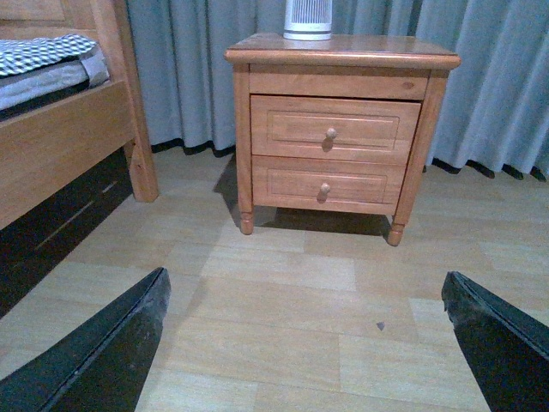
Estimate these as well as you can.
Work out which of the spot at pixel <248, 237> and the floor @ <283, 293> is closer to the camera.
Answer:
floor @ <283, 293>
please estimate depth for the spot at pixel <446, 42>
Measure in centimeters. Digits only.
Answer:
100.3
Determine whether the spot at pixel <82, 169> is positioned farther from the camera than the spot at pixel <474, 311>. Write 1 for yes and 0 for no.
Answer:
1
